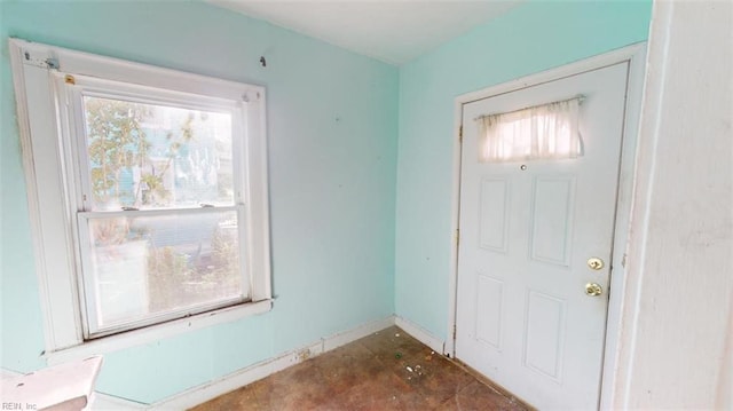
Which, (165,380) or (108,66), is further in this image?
(165,380)

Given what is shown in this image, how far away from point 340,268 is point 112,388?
151cm

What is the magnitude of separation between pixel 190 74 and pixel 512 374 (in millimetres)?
2729

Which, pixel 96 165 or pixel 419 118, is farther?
pixel 419 118

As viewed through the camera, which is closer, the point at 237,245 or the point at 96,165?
the point at 96,165

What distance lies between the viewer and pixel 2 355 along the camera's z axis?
4.20ft

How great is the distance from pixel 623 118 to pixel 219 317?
8.17 feet

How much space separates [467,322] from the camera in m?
2.08

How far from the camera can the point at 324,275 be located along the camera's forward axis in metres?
2.25

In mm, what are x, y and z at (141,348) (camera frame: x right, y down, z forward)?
(-1282, 815, 1568)

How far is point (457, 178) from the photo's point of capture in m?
2.06

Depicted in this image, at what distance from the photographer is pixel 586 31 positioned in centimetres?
140

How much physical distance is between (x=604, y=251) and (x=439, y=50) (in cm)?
173

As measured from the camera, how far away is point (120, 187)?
1510mm

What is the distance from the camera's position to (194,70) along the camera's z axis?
161 cm

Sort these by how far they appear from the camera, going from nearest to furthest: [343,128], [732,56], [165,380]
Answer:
[732,56] → [165,380] → [343,128]

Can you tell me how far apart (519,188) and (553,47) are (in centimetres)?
80

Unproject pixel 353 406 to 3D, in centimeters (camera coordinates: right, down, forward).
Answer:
(-8, 128, 174)

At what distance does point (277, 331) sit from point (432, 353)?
1255 millimetres

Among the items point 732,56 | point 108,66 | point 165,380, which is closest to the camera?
point 732,56

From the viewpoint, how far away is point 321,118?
2102 mm

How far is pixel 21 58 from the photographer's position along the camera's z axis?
48.5 inches

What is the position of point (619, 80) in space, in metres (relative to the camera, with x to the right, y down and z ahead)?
(1.21, -0.60, 1.32)
